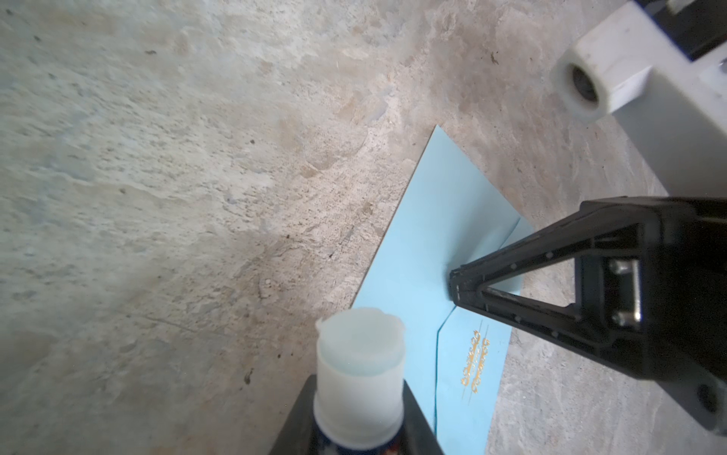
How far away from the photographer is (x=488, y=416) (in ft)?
0.488

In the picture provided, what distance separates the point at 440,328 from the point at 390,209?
0.224 ft

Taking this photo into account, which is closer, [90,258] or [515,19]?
[90,258]

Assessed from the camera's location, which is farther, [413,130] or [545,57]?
[545,57]

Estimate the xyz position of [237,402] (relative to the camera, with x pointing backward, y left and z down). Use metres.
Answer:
(-0.095, 0.042, 0.056)

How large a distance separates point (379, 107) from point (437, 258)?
0.295 feet

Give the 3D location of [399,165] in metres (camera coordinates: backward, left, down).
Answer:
(-0.149, -0.028, -0.042)

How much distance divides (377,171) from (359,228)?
0.110ft

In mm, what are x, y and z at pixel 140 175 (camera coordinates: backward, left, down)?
(-93, 77, -23)

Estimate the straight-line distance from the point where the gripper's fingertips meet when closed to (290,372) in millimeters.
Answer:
26

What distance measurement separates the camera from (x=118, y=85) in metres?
0.094

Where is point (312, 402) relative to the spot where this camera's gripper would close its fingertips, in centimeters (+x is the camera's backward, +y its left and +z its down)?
(1.4, 1.1, -0.4)

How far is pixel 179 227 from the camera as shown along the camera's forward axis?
9.6cm

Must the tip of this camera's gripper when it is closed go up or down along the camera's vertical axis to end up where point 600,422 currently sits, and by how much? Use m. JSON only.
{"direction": "down", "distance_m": 0.083}

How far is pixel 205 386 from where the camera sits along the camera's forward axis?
92mm

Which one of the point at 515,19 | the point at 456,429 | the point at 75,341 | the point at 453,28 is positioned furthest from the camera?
the point at 515,19

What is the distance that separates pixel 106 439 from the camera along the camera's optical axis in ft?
0.257

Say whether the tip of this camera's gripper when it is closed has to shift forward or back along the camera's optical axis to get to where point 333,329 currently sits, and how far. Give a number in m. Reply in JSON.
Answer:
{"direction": "back", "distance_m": 0.027}

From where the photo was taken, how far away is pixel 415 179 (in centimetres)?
15.3

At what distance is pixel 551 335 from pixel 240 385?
0.142 metres

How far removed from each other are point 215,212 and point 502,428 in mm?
194

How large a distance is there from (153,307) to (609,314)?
183 millimetres

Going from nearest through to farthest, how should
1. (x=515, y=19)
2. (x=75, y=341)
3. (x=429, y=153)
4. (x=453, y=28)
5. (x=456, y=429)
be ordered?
(x=75, y=341)
(x=456, y=429)
(x=429, y=153)
(x=453, y=28)
(x=515, y=19)

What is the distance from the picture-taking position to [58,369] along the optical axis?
0.250 feet

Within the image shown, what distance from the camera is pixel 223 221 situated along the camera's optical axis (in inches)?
4.04

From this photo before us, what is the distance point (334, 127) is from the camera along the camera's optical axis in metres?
0.133

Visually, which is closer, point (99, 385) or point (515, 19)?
point (99, 385)
